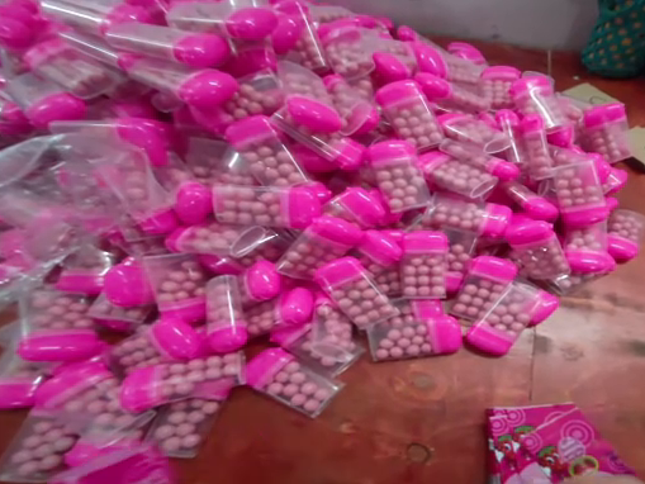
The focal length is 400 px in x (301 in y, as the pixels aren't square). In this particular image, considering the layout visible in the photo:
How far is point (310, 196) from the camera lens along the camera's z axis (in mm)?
307

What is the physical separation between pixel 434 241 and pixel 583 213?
0.137 metres

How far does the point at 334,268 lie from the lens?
0.312 m

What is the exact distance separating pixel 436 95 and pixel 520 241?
177 mm

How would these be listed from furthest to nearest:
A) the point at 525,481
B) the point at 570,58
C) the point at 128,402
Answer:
the point at 570,58 → the point at 128,402 → the point at 525,481

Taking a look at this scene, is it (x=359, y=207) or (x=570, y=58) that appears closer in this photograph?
(x=359, y=207)

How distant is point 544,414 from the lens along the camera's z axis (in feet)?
0.773

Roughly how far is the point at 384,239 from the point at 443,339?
0.115 meters

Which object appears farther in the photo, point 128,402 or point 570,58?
point 570,58

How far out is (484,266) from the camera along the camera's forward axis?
0.995 feet

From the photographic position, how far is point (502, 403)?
0.857ft

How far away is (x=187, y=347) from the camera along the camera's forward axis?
1.036 ft

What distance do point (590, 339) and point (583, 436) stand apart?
9.9cm

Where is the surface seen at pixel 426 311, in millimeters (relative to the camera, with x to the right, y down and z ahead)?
(81, 74, 309)

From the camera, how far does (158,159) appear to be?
0.350 meters

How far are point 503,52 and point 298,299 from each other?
566 millimetres

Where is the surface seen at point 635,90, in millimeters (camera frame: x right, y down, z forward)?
(411, -280, 460)

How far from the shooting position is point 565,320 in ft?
0.947

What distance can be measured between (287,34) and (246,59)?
0.143 ft

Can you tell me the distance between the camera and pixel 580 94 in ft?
1.533

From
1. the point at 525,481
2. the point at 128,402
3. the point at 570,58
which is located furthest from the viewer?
the point at 570,58

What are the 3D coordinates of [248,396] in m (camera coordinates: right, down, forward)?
(-0.051, 0.150, 0.311)
